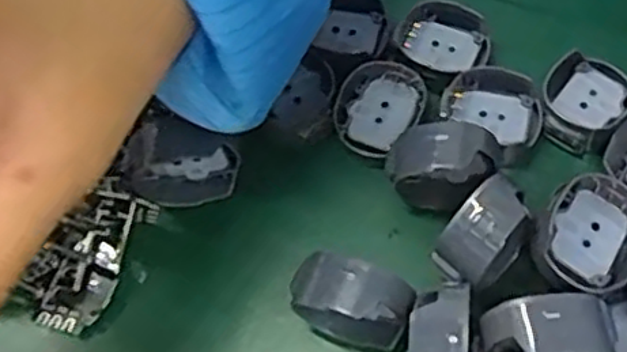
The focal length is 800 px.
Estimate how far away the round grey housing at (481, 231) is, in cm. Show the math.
Edges: (521, 192), (449, 280)
Actual size ≈ 2.8 cm
Size in pixels = √((521 − 449)² + (280 − 192)²) = 114 px
Distance from the camera = focal length × actual size ÷ size in pixels = 800 × 2.8 ÷ 114 = 19.6 cm
